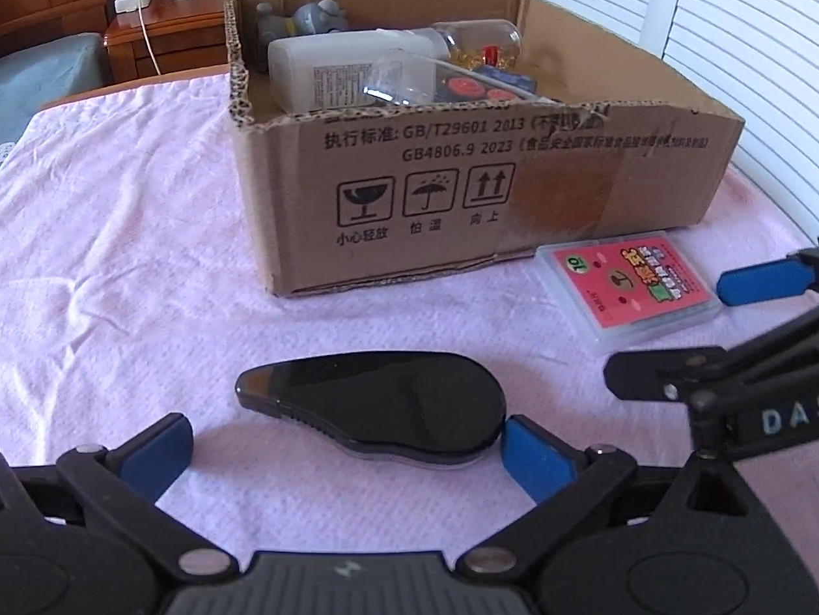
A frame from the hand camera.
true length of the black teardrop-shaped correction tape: 8.6 centimetres.
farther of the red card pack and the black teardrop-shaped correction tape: The red card pack.
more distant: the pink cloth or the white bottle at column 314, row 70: The white bottle.
